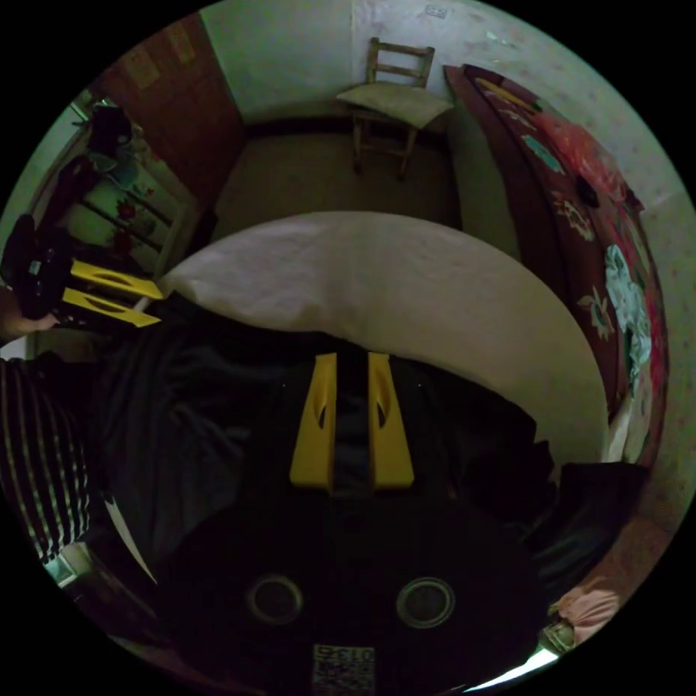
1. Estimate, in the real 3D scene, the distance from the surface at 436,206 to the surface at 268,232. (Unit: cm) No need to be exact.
I get 123 cm.
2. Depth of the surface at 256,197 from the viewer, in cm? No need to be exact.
It's 110 cm away.
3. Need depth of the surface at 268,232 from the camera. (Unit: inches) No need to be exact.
It's 9 in away.
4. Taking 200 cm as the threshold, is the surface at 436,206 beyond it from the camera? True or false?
False
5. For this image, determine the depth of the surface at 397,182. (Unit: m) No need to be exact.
Approximately 1.07 m.
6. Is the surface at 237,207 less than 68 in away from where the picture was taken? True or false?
True
